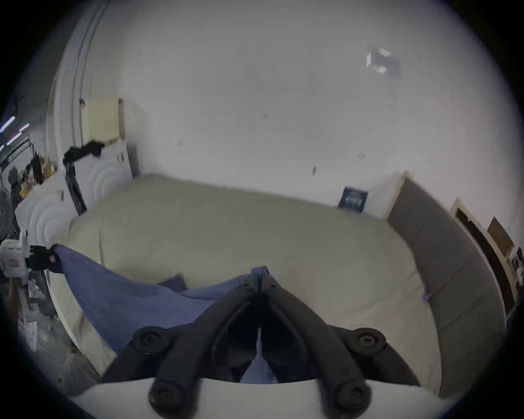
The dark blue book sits 93 cm from the camera.
